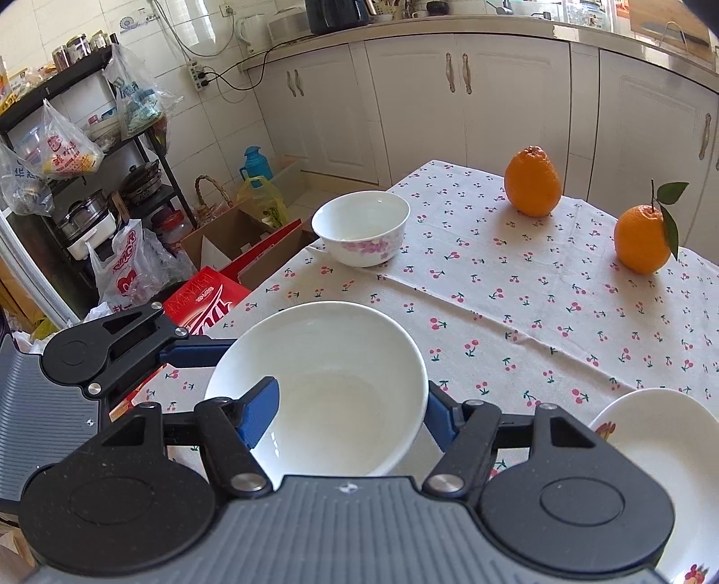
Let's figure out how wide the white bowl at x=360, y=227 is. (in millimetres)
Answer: About 102mm.
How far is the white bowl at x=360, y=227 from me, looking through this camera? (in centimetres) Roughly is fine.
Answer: About 41cm.
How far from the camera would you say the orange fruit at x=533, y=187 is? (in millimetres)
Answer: About 354mm.
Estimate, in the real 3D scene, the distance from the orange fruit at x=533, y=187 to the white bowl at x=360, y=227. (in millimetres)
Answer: About 230mm.
